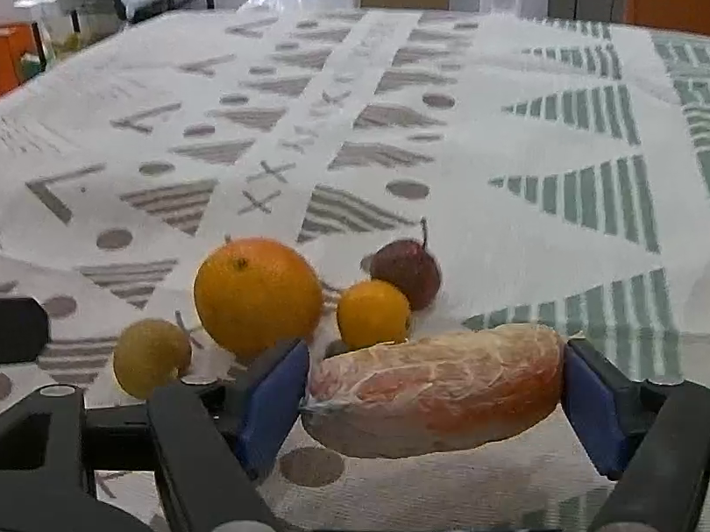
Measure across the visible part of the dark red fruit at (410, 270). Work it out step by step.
True size ≈ 2.6 cm
Edge pixels: (392, 241), (432, 305)
Size in the image = √((432 − 392)² + (305 − 241)²) = 75 px
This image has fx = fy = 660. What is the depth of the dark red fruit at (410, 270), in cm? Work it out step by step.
Depth = focal length × true size / size in the image = 660 × 2.6 / 75 = 22.9 cm
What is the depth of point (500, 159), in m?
0.31
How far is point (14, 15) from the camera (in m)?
2.04
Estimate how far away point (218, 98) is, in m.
0.39
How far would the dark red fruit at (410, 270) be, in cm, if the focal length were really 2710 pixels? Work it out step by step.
Depth = focal length × true size / size in the image = 2710 × 2.6 / 75 = 93.9 cm
